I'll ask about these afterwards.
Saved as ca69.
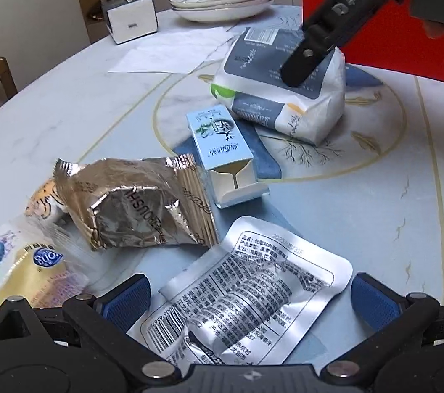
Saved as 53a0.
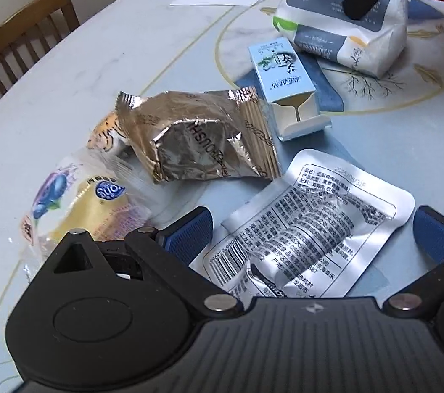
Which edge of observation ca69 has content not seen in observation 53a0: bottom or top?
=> top
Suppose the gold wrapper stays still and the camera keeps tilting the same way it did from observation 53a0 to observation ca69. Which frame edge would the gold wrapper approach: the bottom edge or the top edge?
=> the bottom edge
